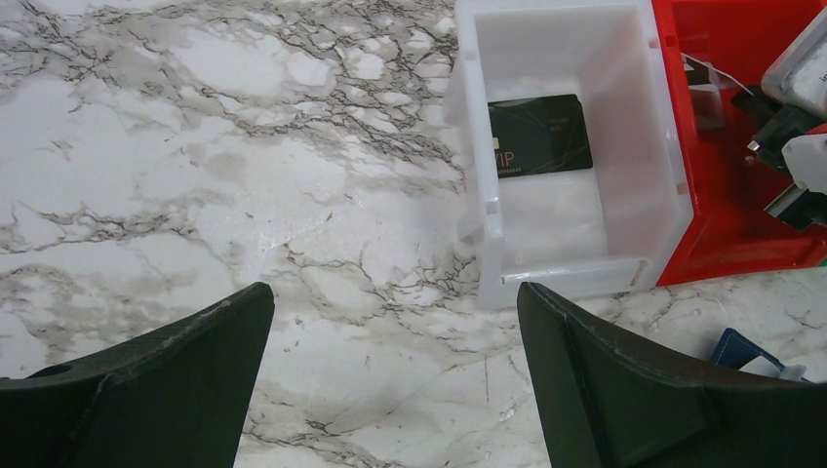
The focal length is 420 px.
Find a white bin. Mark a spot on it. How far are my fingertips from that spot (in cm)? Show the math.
Where the fingertips would meet: at (397, 292), depth ≈ 14.9 cm
White bin: at (578, 231), depth ≈ 30.9 cm
Ahead = object depth - fingertip depth = 30.9 - 14.9 = 16.0 cm
Right of the fingertips ≈ 12.5 cm
Down from the fingertips ≈ -2.4 cm
Straight-line distance = sqrt(ahead^2 + right^2 + down^2) = sqrt(16.0^2 + 12.5^2 + (-2.4)^2) = 20.4 cm
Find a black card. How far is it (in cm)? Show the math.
Pixel: (538, 126)
Edge pixels: (536, 98), (545, 173)
Apparent span = sqrt((545 - 536)^2 + (173 - 98)^2) = 76 px
Actual span ≈ 5.8 cm
Depth = focal length * actual span / apparent span = 420 * 5.8 / 76 = 32.1 cm
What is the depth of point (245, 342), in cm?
12.3
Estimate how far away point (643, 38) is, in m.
0.247
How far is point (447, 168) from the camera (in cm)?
30.9
